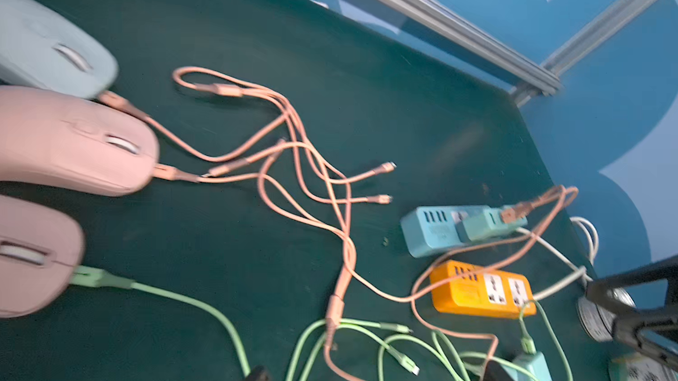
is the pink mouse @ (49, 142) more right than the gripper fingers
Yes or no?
No.

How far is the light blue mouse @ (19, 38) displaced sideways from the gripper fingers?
Left by 0.241 m.

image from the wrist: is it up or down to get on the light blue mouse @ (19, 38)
Up.

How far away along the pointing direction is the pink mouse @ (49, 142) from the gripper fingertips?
Around 0.116 m.

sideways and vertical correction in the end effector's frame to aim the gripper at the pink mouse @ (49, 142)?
Left by 0.200 m, up by 0.033 m.

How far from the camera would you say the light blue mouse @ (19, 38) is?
Around 0.204 m.

